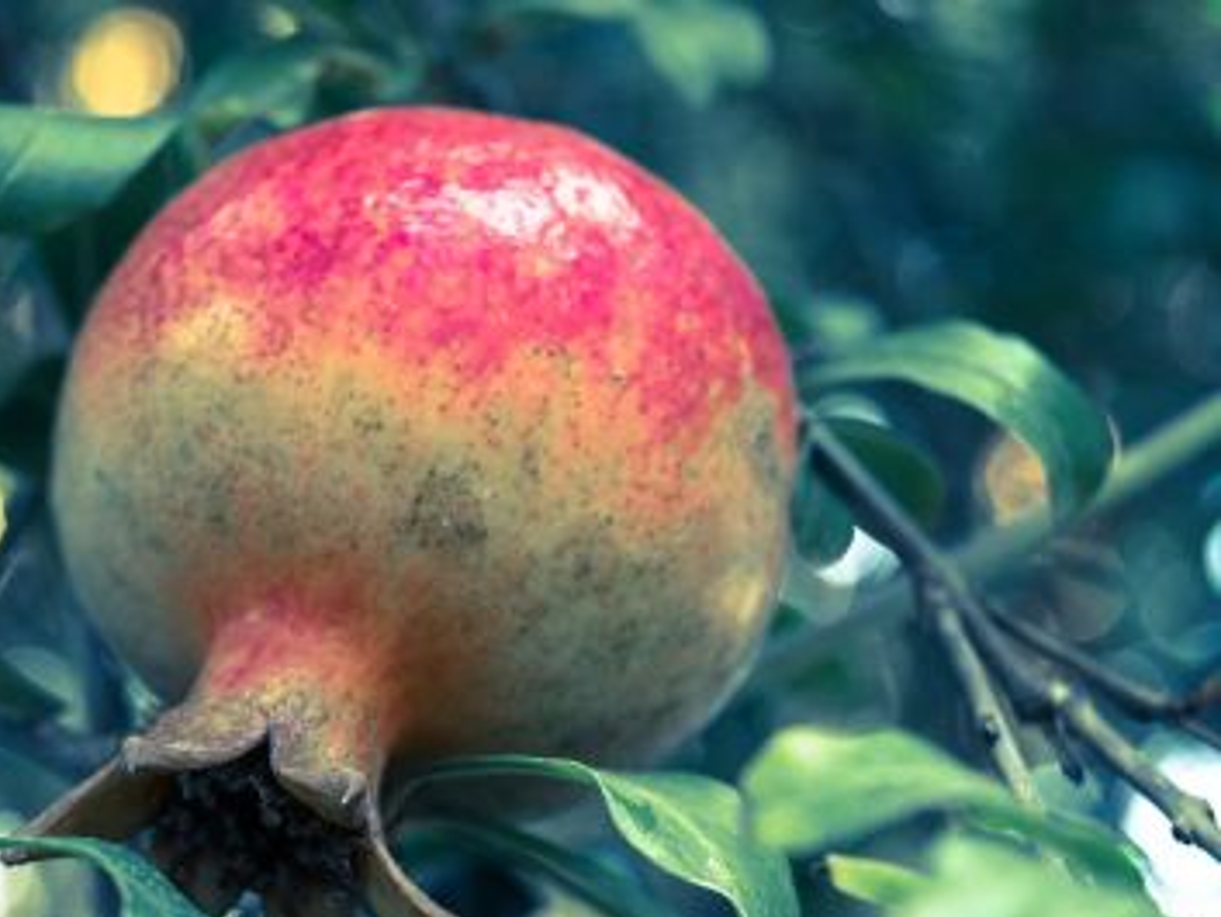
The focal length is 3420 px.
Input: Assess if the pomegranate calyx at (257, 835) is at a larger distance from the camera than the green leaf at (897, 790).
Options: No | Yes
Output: Yes
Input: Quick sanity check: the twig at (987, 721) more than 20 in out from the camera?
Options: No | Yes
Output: No
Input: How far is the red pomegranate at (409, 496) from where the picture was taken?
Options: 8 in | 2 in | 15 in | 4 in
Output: 15 in
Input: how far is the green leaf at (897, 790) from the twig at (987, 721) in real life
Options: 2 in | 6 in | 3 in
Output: 3 in
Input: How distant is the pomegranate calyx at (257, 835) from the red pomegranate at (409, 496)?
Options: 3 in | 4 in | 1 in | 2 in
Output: 2 in
